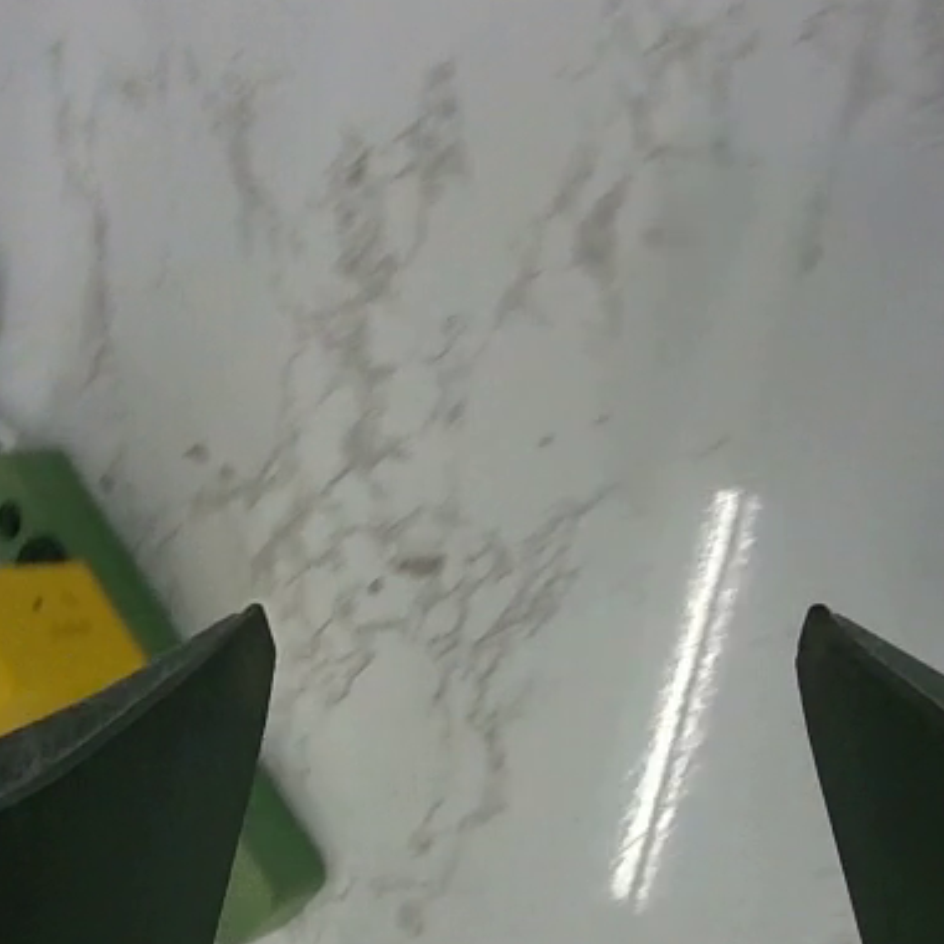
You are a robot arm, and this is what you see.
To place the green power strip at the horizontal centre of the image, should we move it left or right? right
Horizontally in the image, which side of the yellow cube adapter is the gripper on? right
